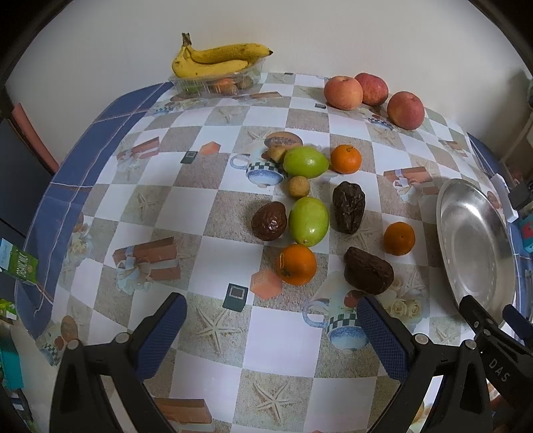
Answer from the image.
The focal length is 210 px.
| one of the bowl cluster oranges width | 3.4 cm |
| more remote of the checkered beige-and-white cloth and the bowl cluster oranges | the checkered beige-and-white cloth |
